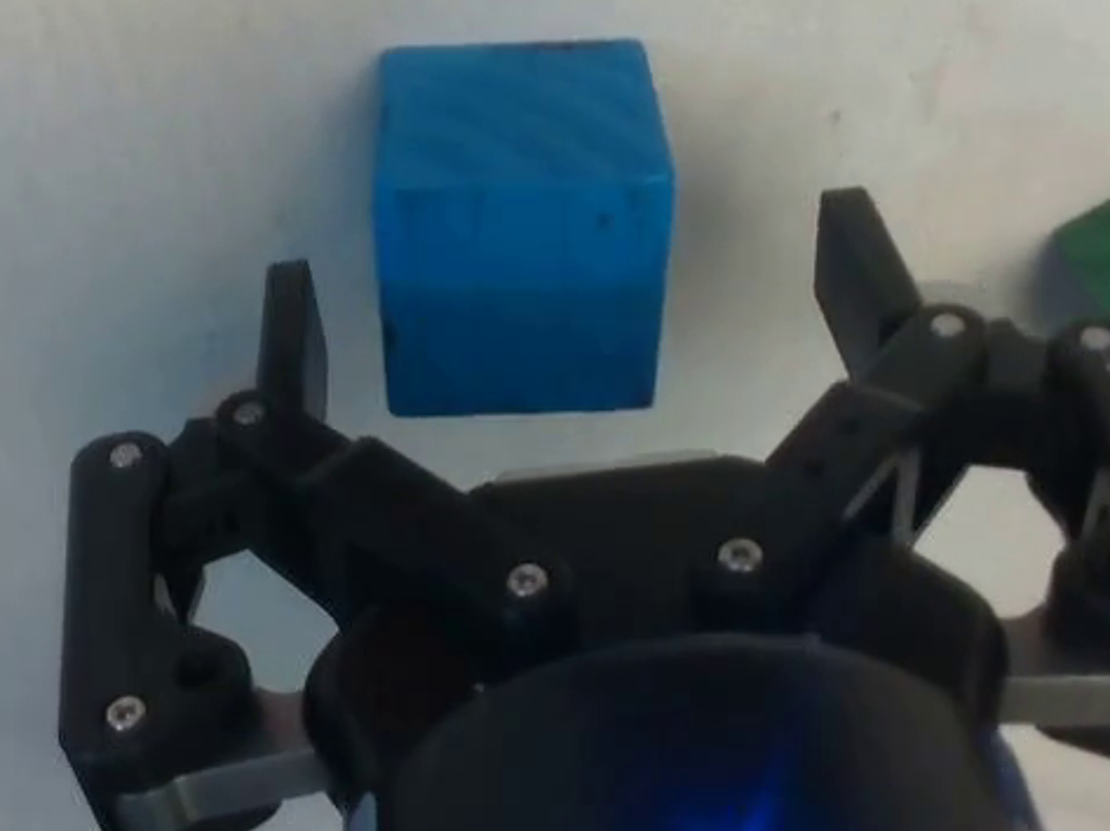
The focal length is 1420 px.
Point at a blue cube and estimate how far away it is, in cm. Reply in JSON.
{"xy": [522, 224], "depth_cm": 23.5}
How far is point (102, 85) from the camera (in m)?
0.275
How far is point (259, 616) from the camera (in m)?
0.377
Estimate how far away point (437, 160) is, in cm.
23.8
